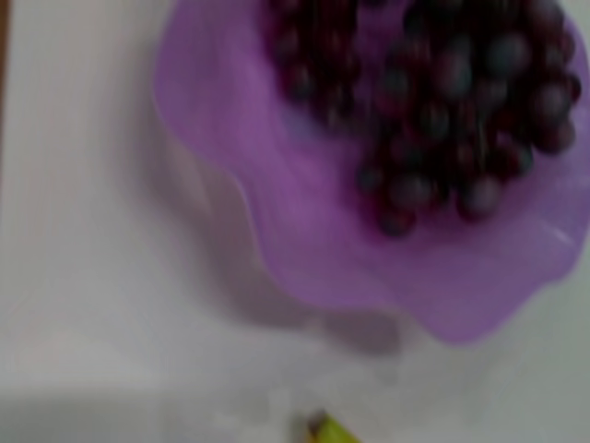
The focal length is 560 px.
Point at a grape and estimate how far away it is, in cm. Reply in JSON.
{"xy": [509, 55], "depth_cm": 24.3}
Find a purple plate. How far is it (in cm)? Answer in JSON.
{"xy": [462, 277], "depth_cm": 26.2}
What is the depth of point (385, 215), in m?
0.28
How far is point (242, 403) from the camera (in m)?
0.24
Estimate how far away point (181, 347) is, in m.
0.24
